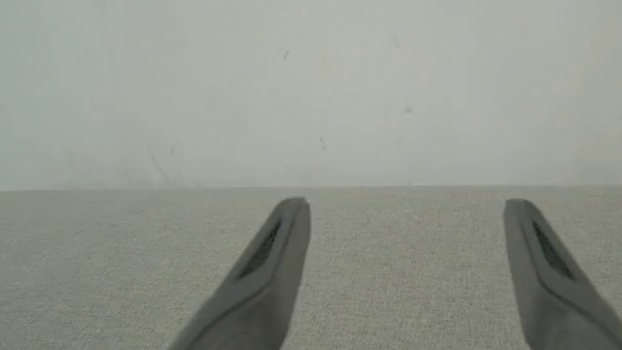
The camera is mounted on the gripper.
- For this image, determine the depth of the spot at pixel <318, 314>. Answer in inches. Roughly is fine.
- 13 in or so.
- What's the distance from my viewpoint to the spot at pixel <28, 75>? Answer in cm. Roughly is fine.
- Somewhere near 81 cm.
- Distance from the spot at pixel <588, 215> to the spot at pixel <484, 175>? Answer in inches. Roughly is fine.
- My estimate is 10 in.
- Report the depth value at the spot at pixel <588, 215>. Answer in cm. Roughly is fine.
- 39 cm from the camera.
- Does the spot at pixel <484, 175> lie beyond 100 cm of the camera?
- no
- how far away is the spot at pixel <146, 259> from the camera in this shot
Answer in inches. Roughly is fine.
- Its depth is about 18 in.
